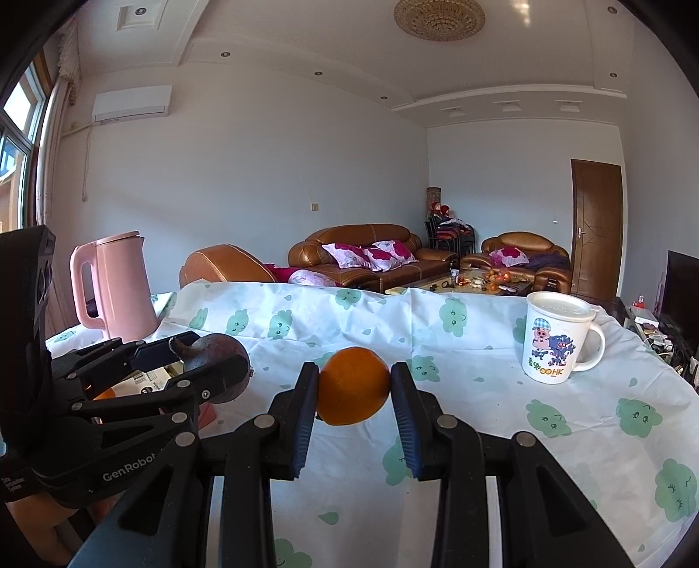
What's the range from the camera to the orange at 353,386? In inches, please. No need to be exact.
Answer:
Roughly 4in.
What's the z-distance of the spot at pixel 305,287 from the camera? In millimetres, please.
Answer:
Around 479mm.
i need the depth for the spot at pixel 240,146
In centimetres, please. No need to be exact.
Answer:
222cm from the camera.
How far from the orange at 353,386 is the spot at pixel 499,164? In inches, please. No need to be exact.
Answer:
roughly 182in
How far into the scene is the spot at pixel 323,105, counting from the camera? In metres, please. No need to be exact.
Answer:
It's roughly 2.72m from the lens.
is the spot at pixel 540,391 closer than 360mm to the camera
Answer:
yes
